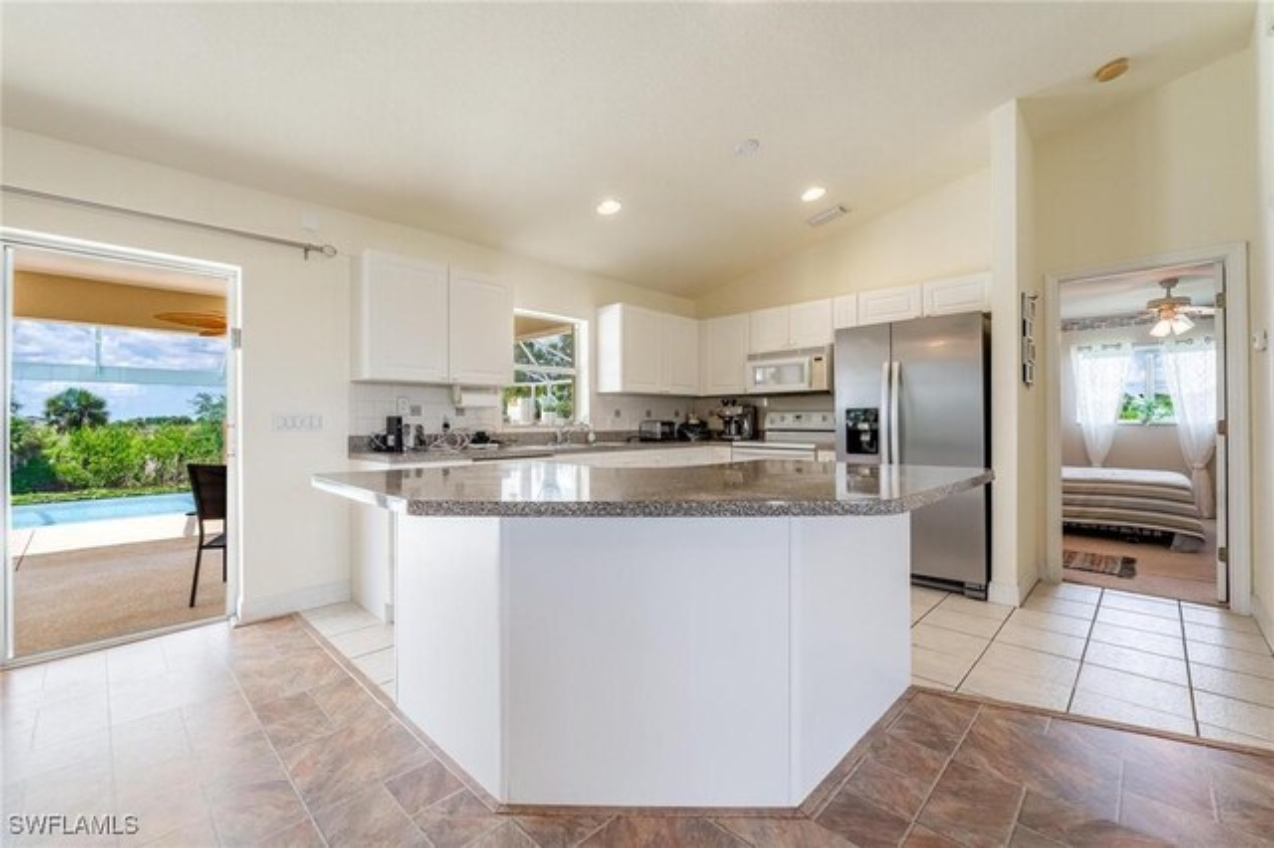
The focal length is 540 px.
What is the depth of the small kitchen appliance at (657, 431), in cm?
519.1
